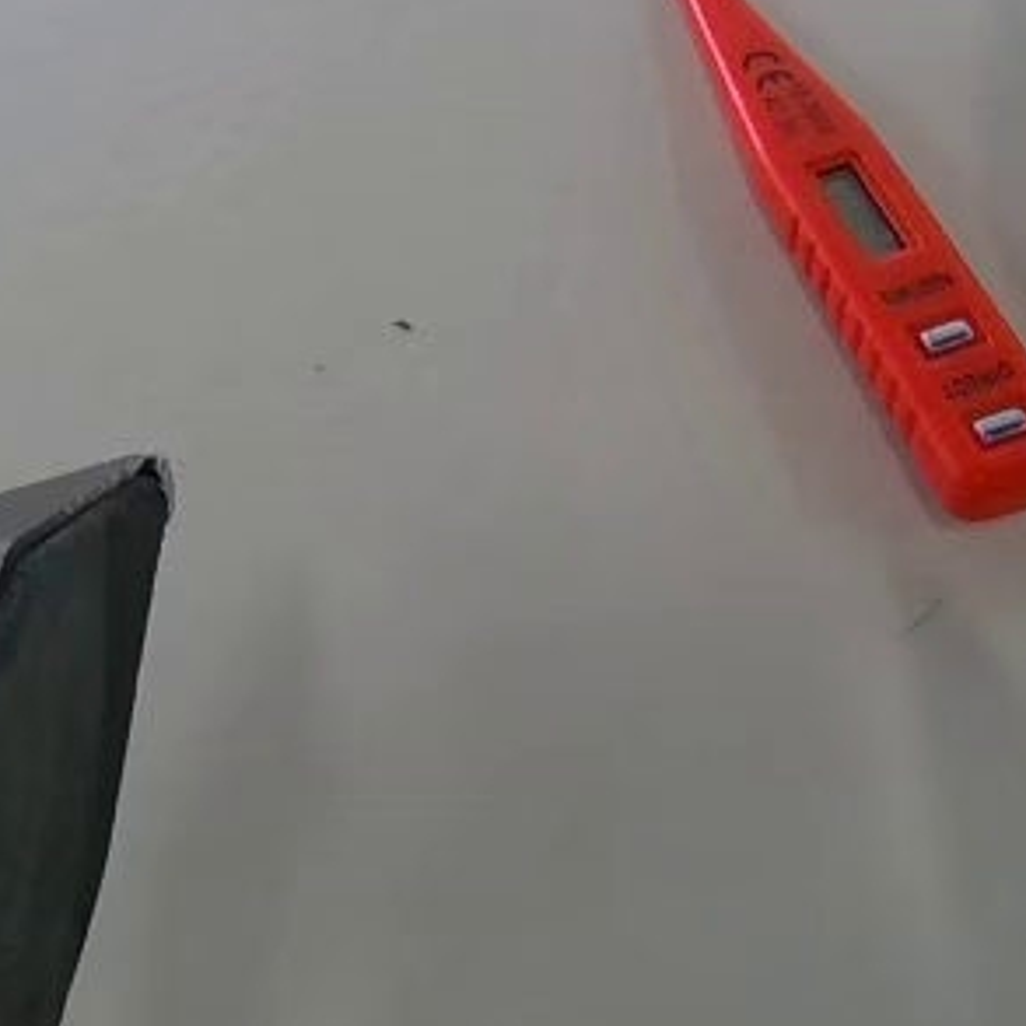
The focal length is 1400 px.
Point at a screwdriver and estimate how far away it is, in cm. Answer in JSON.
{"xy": [992, 439], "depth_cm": 15.1}
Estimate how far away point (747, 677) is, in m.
0.144
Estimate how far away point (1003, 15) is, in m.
0.185
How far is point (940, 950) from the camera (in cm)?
13.0
